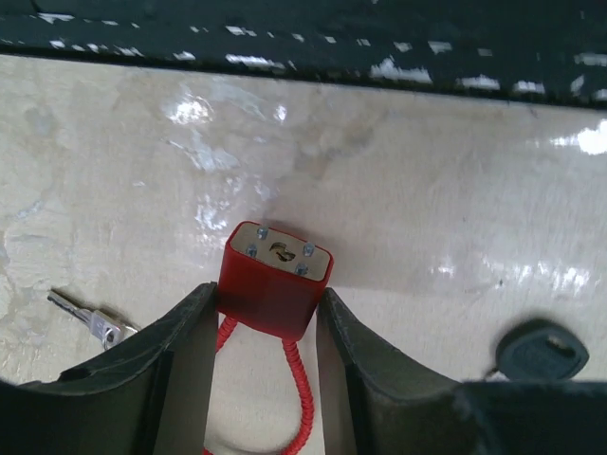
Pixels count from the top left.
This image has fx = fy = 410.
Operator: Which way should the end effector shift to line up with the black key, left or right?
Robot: Right
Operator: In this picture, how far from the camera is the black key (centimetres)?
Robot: 14.5 cm
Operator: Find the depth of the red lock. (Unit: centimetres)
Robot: 12.9 cm
